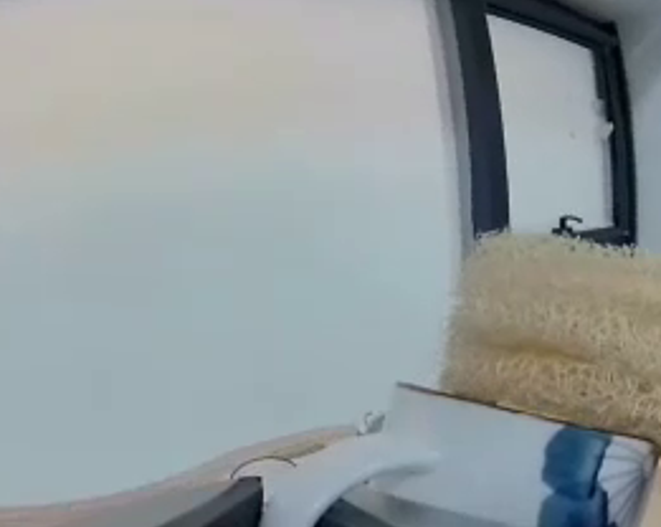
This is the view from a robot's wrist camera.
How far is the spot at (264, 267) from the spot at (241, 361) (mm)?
221 mm
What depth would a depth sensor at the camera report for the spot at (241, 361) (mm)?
835 mm
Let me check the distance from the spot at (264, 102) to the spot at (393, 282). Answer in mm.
537 mm
